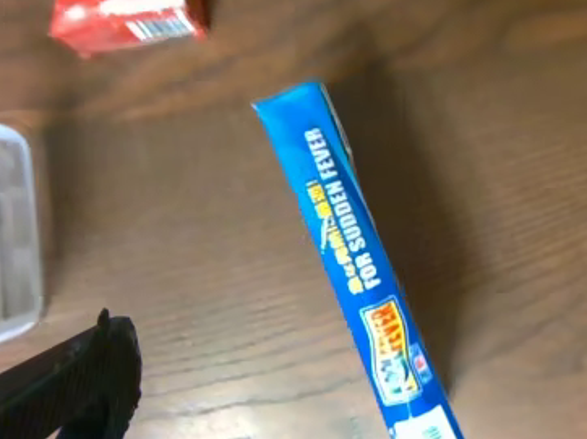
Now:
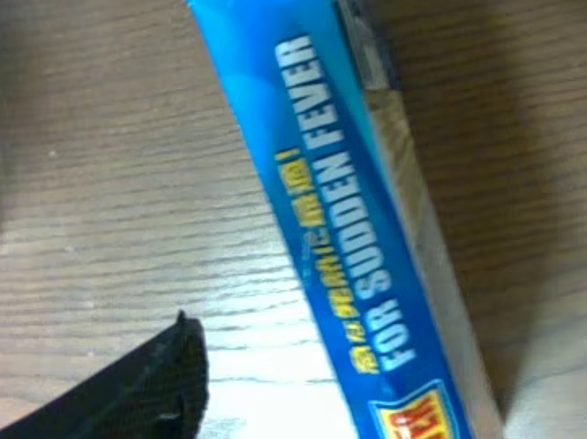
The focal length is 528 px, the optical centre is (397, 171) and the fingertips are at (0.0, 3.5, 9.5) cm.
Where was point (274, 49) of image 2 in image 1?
[304, 133]
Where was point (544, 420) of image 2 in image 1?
[473, 399]
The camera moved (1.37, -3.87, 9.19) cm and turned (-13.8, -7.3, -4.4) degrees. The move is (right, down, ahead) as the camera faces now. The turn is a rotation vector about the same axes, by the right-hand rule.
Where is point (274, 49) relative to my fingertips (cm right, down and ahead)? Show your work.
Same point in image 1: (304, 133)
Lens distortion: small
With the camera's turn undone = (304, 133) rotated by (13.8, 7.3, 4.4) degrees = (378, -3)
Shift in x = 378 - 274 = 104 px
Pixels from centre = 378 - 397 = -19 px
Depth = (focal length * move right - pixels from centre * move ahead) / shift = (528 * 1.37 - (-19) * 9.19) / 104 = (723.36 - (-174.61)) / 104 = 897.97 / 104 = 8.6 cm
Right of the camera = (x - centre x) * depth / focal length = (274 - 397) * 8.6 / 528 = -2.0 cm
Down from the camera = (y - centre y) * depth / focal length = (49 - 171) * 8.6 / 528 = -2.0 cm
Offset = (right, down, depth) - fingertips = (-2.0, -2.0, 8.6) - (0.0, 3.5, 9.5) = (-2.0, -5.5, -0.9) cm
Between the fingers? no
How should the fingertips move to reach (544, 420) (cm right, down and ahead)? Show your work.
Same point in image 1: (473, 399)
Lens distortion: small
With the camera's turn undone = (473, 399) rotated by (13.8, 7.3, 4.4) degrees = (523, 271)
Shift in y = 271 - 420 = -149 px
Pixels from centre = 271 - 171 = 100 px
Depth = (focal length * move down - pixels from centre * move ahead) / shift = (528 * (-3.87) - 100 * 9.19) / (-149) = (-2043.36 - 919) / (-149) = -2962.36 / (-149) = 19.9 cm
Right of the camera = (x - centre x) * depth / focal length = (544 - 397) * 19.9 / 528 = 5.5 cm
Down from the camera = (y - centre y) * depth / focal length = (420 - 171) * 19.9 / 528 = 9.4 cm
Offset = (right, down, depth) - fingertips = (5.5, 9.4, 19.9) - (0.0, 3.5, 9.5) = (5.5, 5.9, 10.4) cm
Between the fingers? no
